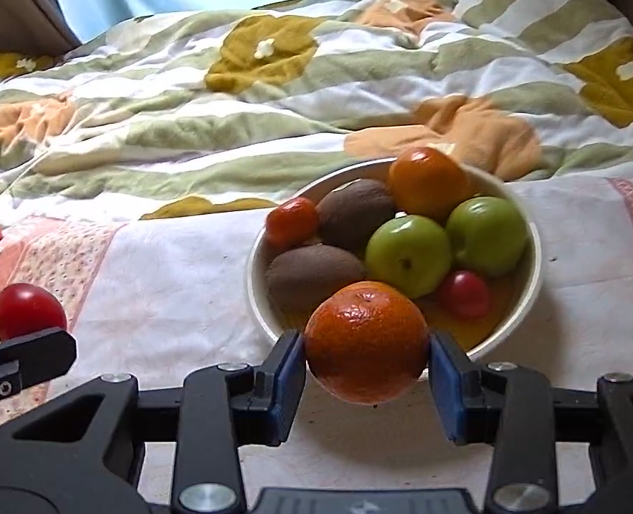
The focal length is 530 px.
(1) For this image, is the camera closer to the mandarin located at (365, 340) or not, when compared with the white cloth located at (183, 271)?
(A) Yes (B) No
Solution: (A) Yes
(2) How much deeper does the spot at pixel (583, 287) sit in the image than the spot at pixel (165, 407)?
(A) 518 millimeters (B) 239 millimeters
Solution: (B) 239 millimeters
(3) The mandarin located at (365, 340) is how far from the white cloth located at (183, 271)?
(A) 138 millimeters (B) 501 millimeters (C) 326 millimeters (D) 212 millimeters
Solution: (C) 326 millimeters
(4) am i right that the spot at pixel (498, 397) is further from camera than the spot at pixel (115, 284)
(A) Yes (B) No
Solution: (B) No
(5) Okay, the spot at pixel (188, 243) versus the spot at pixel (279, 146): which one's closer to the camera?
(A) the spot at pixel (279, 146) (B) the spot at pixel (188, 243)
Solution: (B) the spot at pixel (188, 243)
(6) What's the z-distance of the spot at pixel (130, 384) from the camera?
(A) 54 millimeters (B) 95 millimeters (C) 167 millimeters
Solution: (B) 95 millimeters
